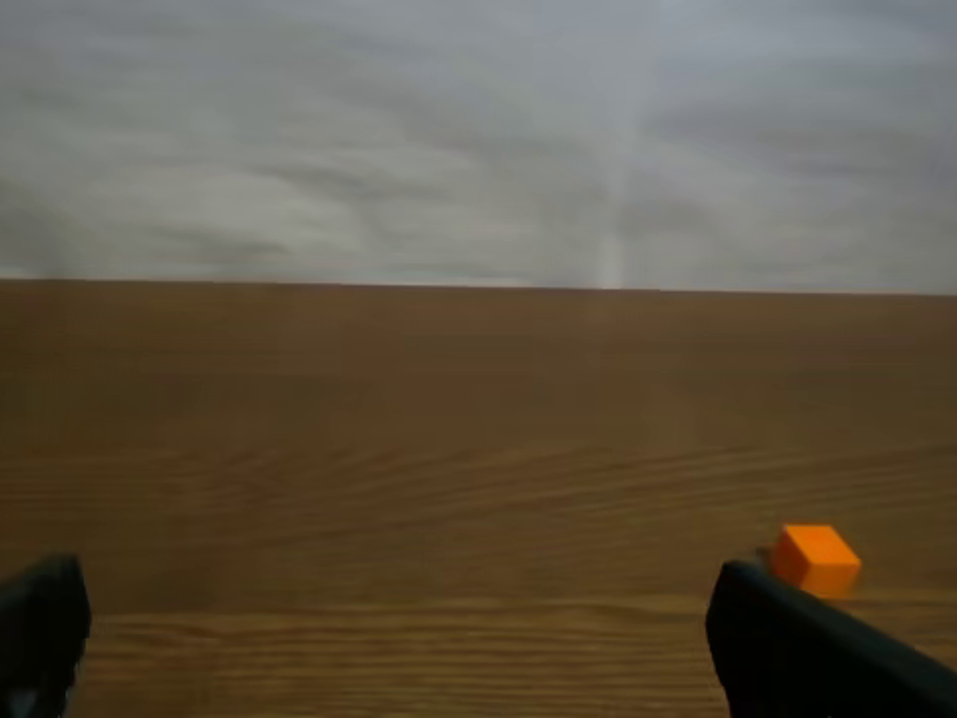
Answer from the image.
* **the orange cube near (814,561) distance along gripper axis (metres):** 0.18
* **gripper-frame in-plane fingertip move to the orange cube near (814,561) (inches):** right 8, down 6
